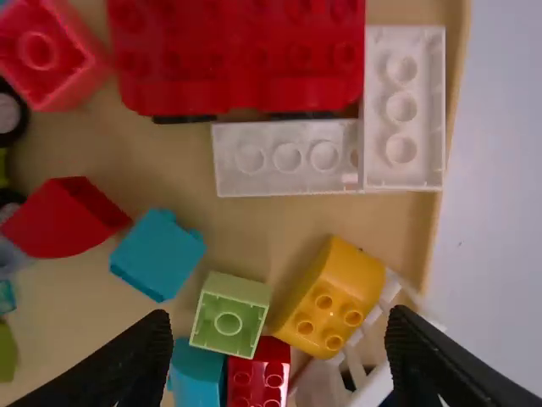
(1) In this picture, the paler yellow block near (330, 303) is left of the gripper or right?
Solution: right
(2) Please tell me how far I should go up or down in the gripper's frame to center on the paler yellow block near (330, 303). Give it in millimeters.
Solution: down 36mm
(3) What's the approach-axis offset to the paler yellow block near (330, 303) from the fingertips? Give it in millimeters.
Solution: roughly 49mm
